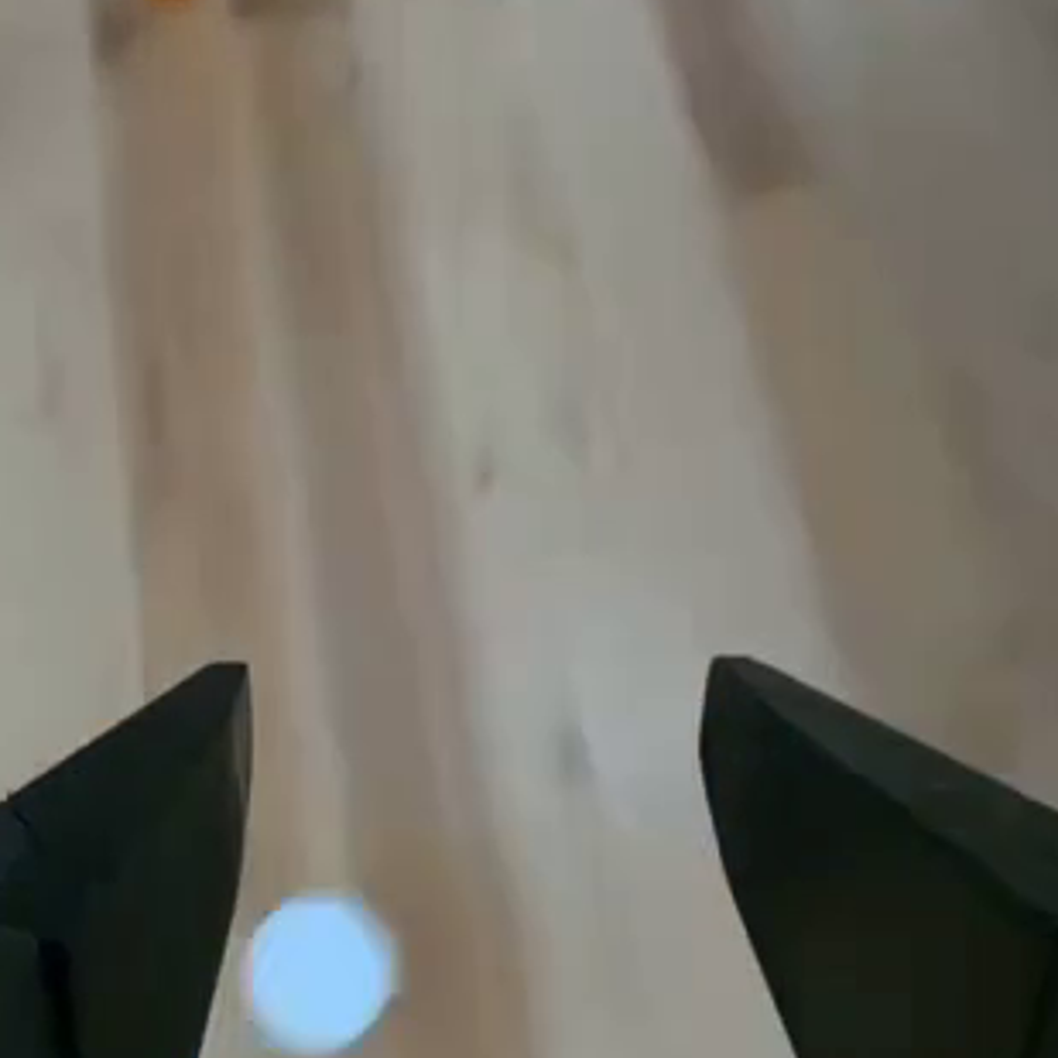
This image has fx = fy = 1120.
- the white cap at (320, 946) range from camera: 19 cm
